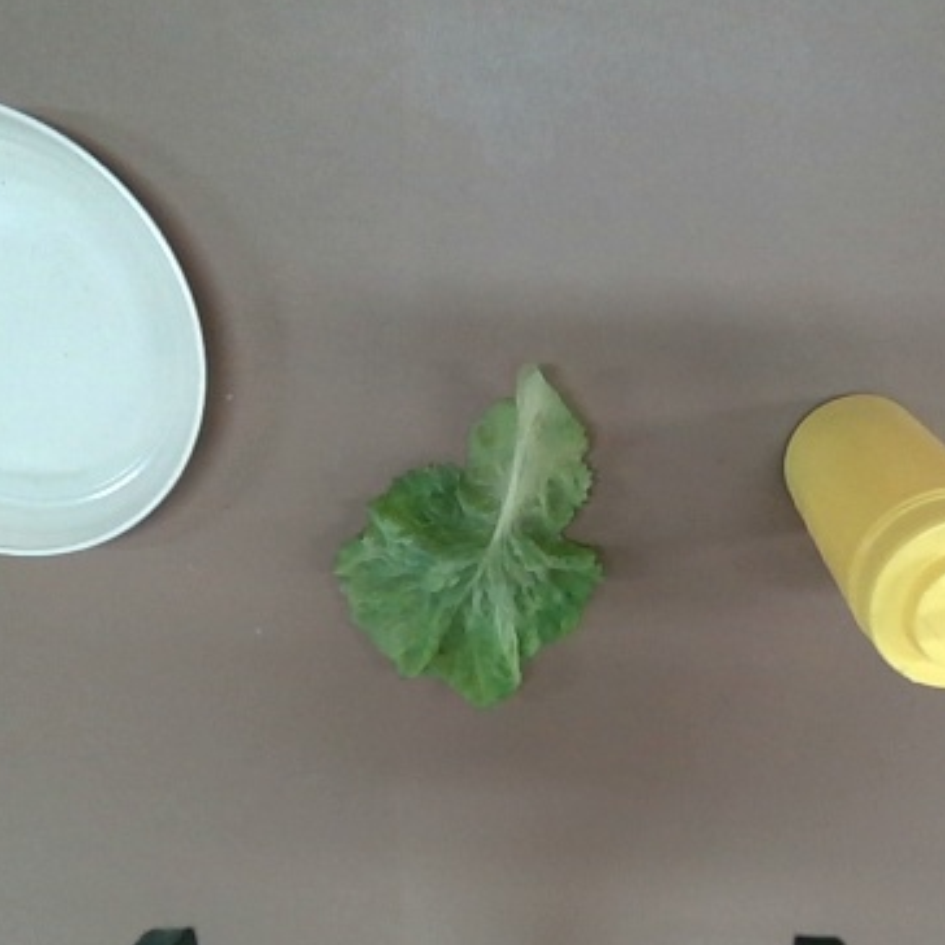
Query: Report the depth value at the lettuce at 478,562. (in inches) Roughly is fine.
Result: roughly 19 inches
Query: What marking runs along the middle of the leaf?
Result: A pale central rib runs along the leaf, with lighter veins branching from it.
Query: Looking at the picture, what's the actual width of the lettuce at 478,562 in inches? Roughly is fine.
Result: roughly 6 inches
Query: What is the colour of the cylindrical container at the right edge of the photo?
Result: The cylindrical container is yellow.
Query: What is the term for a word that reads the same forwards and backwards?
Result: A palindrome.
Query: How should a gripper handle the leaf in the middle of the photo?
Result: Gently, to avoid crushing it.
